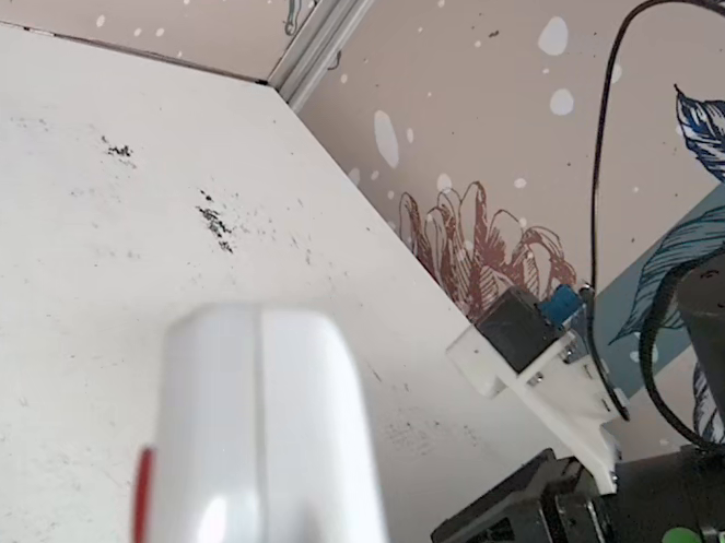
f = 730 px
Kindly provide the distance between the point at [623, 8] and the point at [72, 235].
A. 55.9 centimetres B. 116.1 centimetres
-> A. 55.9 centimetres
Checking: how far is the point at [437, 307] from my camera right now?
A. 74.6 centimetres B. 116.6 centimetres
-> A. 74.6 centimetres
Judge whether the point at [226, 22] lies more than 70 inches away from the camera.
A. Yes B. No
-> B. No
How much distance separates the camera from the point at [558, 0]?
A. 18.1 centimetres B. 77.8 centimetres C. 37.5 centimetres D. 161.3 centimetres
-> B. 77.8 centimetres
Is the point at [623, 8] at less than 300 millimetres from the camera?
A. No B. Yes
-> A. No
